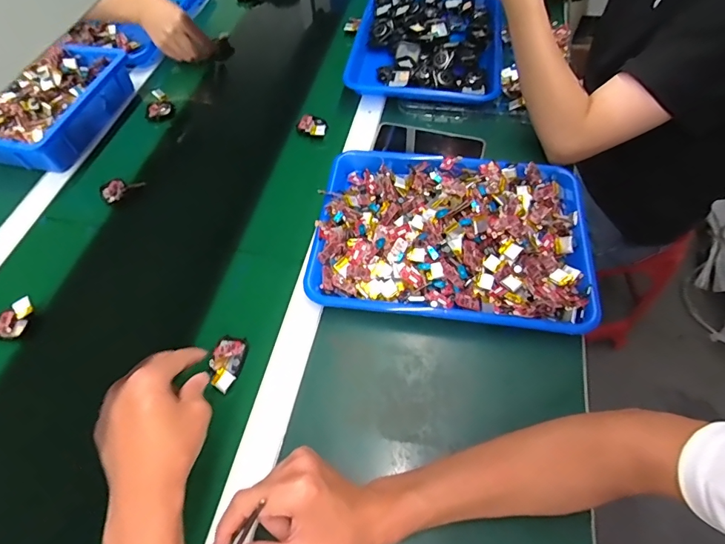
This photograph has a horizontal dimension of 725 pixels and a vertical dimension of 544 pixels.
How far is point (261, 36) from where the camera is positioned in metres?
1.547

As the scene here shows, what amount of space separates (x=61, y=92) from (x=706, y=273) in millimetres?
1450

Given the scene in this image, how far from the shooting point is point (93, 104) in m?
0.676

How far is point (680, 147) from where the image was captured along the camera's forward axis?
0.574 m

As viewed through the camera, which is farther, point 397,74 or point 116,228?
point 397,74

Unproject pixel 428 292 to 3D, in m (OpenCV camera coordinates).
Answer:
(0.077, 0.024, 0.497)

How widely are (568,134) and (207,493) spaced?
641 millimetres

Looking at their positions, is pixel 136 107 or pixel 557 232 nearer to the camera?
pixel 557 232

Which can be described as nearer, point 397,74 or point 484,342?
point 484,342

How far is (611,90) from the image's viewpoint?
0.524 meters

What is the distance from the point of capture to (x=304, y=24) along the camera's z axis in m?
1.507

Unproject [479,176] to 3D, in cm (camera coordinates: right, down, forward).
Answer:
(15.4, -12.7, 56.2)

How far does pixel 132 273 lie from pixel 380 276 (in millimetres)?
364

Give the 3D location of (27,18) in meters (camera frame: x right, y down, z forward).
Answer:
(-0.135, -0.102, 0.171)

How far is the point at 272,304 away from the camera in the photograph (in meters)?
0.510

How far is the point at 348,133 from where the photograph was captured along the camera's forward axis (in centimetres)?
66.9

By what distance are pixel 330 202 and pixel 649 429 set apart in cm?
40.6

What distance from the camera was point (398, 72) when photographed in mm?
687

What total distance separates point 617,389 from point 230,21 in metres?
1.353

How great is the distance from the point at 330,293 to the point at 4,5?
1.214 ft

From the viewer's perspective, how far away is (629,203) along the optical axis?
717 mm

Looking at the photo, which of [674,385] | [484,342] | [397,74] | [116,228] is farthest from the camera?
[674,385]

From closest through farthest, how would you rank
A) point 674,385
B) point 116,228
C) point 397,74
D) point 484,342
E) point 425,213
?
point 484,342
point 425,213
point 116,228
point 397,74
point 674,385
